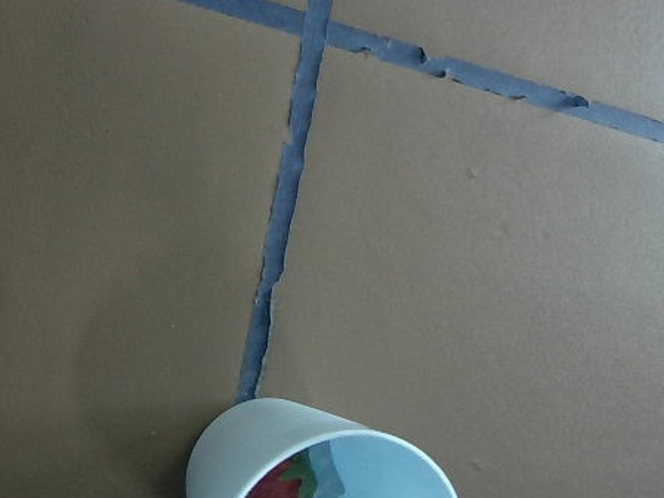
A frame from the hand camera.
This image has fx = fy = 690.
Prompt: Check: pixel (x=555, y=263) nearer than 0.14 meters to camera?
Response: no

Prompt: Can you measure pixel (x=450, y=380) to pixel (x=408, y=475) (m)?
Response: 0.076

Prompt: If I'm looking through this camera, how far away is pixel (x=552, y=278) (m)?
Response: 0.310

